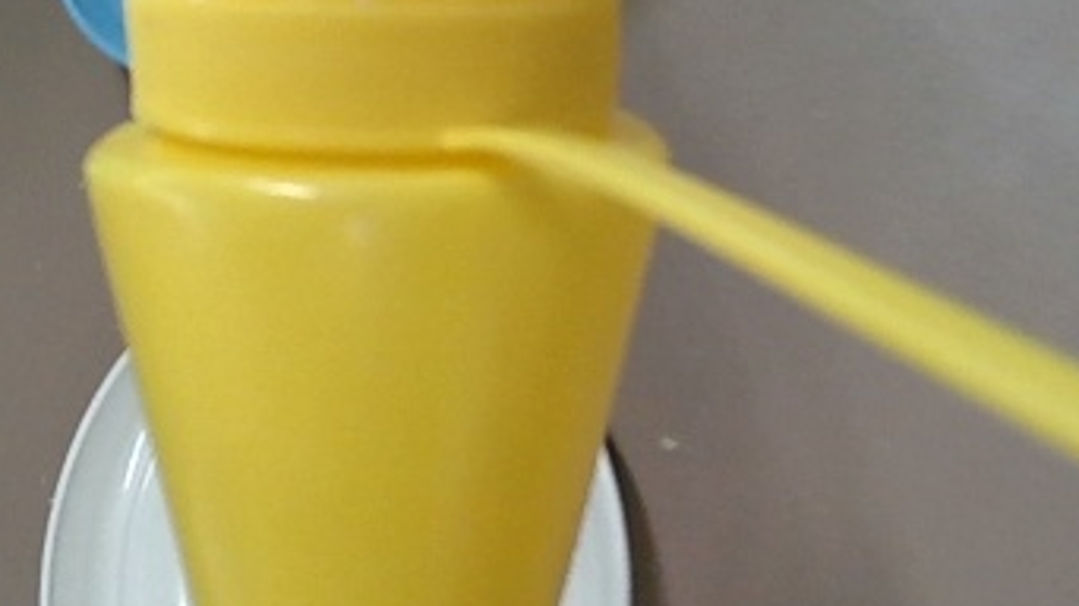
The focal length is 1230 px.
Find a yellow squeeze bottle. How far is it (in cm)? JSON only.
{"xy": [373, 317], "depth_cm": 8.7}
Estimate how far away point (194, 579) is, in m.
0.108
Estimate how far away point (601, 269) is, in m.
0.094
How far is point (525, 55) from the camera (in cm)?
8.7
